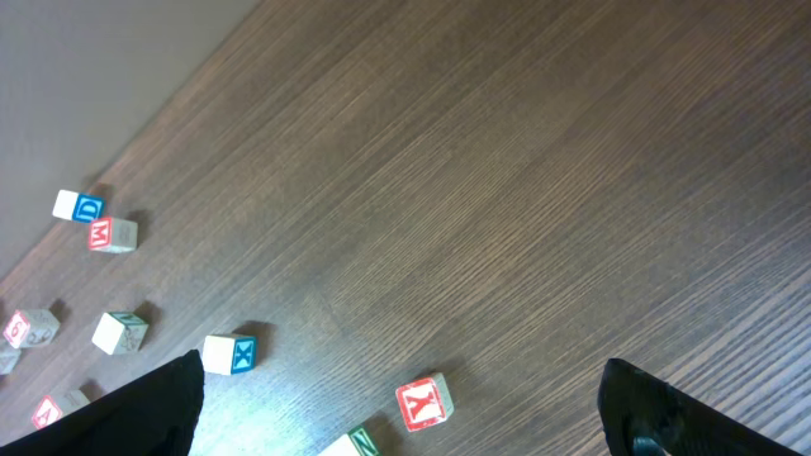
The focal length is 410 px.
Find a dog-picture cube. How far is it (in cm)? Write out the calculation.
Pixel: (229, 348)
Edges: (229, 335), (229, 374)
Apparent size = 374 - 335 = 39 px
Real size ~ 3.2 cm
Depth = focal length * real size / apparent size = 410 * 3.2 / 39 = 33.6 cm
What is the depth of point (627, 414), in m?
0.083
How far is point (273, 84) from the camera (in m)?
0.420
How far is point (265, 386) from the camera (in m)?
0.358
